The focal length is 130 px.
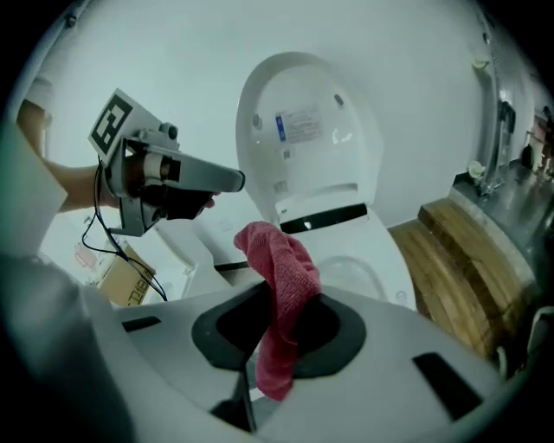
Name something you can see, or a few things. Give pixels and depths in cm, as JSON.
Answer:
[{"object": "cloth", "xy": [282, 269], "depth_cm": 8.2}, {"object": "lid", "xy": [307, 138], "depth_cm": 38.1}]

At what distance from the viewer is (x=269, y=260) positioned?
0.10 meters

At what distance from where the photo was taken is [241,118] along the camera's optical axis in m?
0.32

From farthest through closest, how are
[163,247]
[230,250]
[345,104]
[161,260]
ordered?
[230,250] > [161,260] > [163,247] > [345,104]

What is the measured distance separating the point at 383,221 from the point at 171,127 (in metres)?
1.04

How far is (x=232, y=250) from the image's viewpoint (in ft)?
2.88

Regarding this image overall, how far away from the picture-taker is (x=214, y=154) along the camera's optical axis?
1.591 feet

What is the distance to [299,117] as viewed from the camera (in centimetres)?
35.3

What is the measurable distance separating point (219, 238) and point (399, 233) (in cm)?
121.7

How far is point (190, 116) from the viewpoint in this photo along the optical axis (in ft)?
1.26

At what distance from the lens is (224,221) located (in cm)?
72.3

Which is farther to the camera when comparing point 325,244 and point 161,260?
point 161,260

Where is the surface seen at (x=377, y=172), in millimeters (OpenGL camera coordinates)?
(320, 146, -354)

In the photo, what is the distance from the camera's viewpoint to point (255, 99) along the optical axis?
319 mm

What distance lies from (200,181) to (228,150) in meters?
0.46

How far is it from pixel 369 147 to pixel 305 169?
0.732 feet

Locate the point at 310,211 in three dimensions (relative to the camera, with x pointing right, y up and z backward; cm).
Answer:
(10.6, 2.0, -44.4)

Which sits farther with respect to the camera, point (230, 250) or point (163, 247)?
point (230, 250)
